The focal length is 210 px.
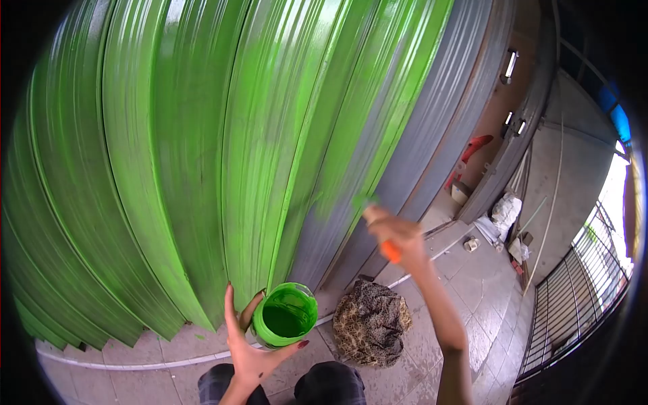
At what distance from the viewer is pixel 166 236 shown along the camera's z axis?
0.716 feet

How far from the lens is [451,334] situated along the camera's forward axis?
0.899 ft

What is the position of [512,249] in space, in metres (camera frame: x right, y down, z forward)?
(1.845, 0.380, 1.340)

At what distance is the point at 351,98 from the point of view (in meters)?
0.295

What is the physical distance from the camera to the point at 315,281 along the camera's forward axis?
1.963 feet

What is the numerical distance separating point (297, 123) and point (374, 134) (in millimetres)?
155

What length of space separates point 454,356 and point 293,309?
1.031 feet

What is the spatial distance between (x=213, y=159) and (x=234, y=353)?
0.264 m

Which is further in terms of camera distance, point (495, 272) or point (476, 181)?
point (476, 181)

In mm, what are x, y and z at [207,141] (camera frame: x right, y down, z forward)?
(-145, -87, 224)

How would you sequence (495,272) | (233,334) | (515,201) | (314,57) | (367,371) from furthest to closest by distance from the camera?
(515,201), (495,272), (367,371), (233,334), (314,57)

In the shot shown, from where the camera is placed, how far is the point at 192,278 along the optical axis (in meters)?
0.306

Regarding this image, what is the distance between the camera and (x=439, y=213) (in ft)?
4.840

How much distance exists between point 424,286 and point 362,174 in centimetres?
23.1

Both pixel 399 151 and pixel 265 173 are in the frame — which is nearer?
pixel 265 173

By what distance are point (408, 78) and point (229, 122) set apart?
275 millimetres

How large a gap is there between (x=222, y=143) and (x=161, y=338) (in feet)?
2.086

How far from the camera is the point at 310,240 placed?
1.607ft

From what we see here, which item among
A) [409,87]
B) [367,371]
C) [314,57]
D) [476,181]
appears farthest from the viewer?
[476,181]

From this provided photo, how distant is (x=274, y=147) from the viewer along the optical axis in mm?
252

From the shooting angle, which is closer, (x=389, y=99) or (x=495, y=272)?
(x=389, y=99)

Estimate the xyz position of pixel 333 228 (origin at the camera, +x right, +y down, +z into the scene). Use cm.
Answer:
(2.6, 4.1, 46.0)

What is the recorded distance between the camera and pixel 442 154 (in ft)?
1.700
